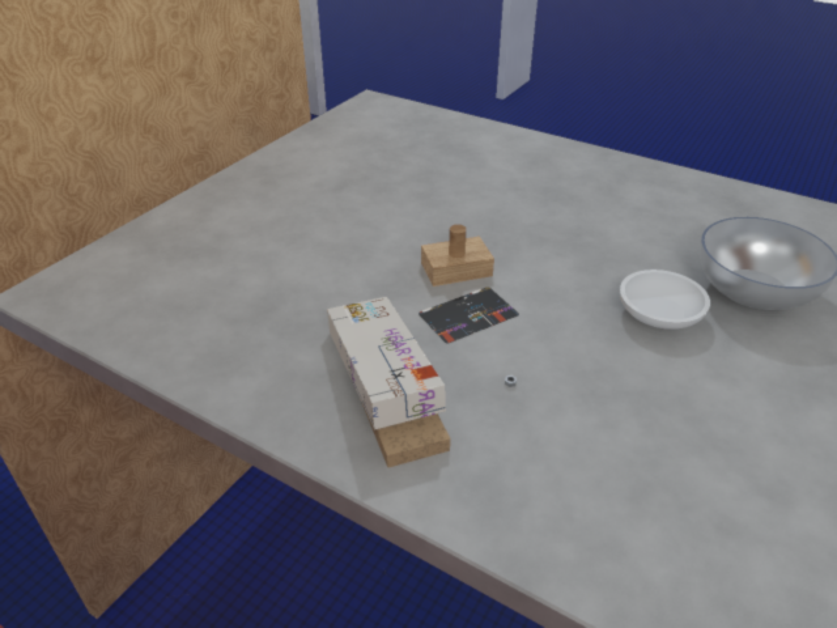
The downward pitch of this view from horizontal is 39°.
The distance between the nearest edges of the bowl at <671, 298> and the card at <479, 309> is 99mm.
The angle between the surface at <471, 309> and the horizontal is 0°.
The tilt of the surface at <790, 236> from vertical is 8°.
